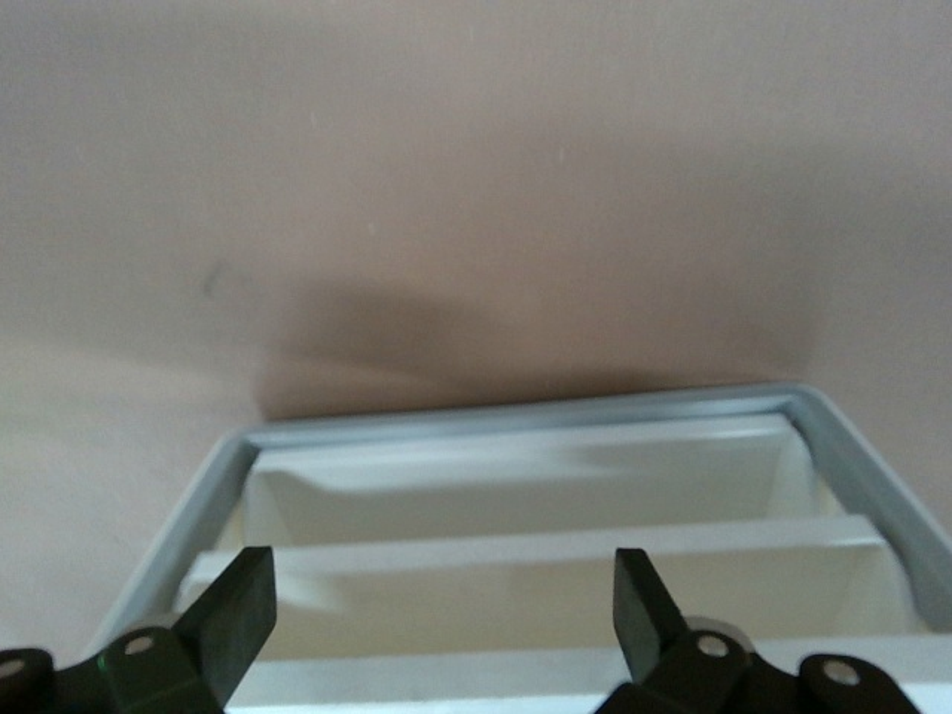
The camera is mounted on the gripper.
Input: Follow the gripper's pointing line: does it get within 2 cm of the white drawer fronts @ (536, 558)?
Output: No
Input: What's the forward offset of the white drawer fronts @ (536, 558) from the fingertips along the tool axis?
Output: Around 37 mm
